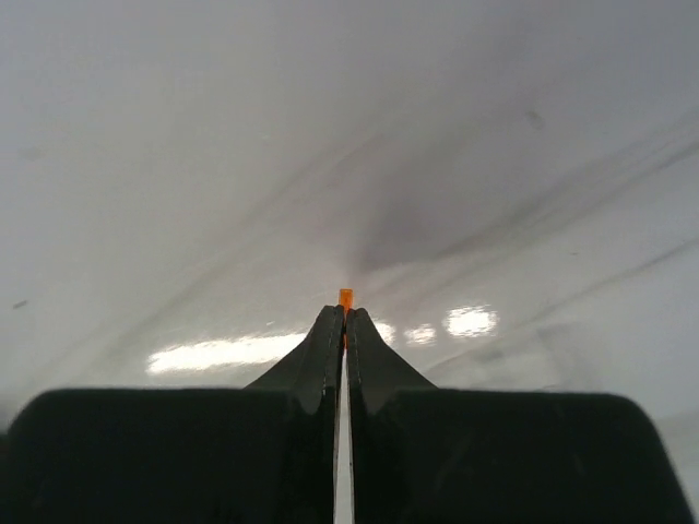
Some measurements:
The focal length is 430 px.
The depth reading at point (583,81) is 0.132 metres.
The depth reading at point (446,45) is 0.131 metres.
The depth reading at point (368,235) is 0.157 metres.
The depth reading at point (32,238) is 0.169 metres.
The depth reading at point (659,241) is 0.150 metres.
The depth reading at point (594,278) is 0.157 metres.
